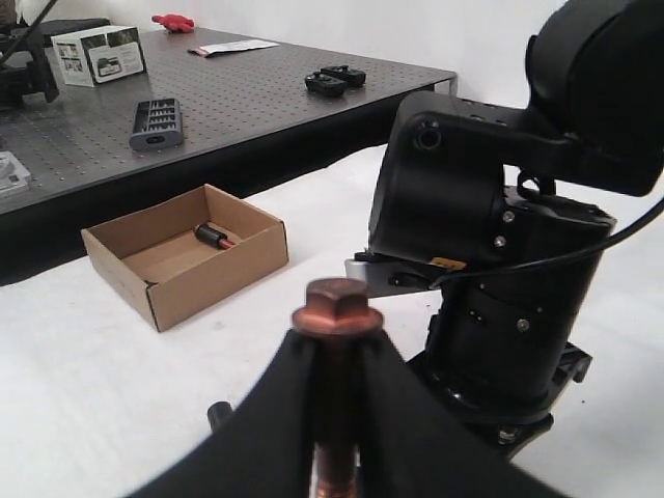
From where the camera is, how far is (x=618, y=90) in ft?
0.65

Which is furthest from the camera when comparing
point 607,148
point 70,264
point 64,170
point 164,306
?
point 64,170

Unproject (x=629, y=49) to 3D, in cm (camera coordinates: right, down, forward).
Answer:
(11.0, -6.6, 19.1)

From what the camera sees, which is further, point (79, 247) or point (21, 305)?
point (79, 247)

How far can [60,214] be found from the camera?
58.2 cm

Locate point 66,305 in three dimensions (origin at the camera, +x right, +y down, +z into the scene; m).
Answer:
(-0.251, 0.074, 0.489)

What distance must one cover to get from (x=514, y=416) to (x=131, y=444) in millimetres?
252

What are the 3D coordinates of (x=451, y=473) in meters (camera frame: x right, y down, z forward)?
(0.015, 0.031, 0.064)

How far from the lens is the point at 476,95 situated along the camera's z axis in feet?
3.08

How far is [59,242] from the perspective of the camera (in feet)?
1.93

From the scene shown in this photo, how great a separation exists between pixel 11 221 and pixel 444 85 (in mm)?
719

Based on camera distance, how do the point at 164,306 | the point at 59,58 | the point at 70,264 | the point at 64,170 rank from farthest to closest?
the point at 59,58, the point at 64,170, the point at 70,264, the point at 164,306

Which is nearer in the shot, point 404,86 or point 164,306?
point 164,306

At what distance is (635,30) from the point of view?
189mm

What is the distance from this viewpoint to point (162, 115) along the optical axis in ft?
2.46

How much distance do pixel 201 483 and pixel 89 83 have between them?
1.09 m

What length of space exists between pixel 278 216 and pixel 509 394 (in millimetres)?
413

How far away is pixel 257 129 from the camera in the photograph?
2.442 feet

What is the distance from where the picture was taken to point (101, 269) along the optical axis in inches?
20.24

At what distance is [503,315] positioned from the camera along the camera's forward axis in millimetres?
237

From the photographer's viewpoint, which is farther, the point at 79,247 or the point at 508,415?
the point at 79,247

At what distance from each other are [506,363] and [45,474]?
299mm

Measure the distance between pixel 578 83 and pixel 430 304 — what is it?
28.8 centimetres
